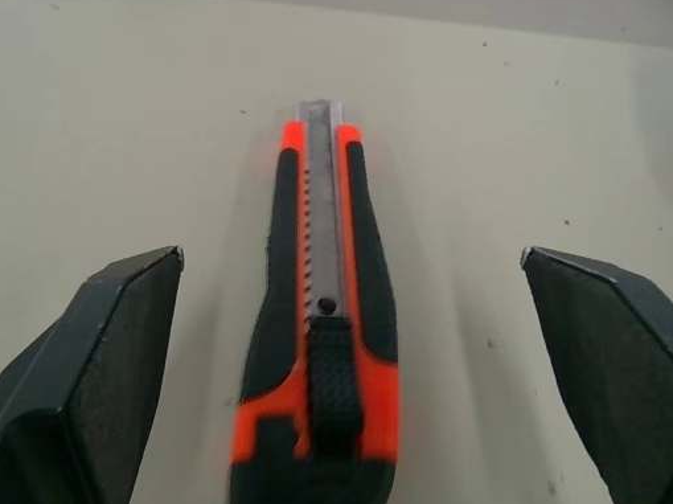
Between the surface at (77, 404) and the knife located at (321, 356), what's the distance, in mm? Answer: 66 millimeters.
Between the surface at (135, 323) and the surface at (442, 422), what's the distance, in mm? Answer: 81 millimeters.
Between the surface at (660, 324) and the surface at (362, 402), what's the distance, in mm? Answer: 63 millimeters.
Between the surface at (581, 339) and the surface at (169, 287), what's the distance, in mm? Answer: 72 millimeters.
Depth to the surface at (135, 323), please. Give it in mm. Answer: 76 millimeters.
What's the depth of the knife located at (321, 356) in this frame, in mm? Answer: 119 millimeters.
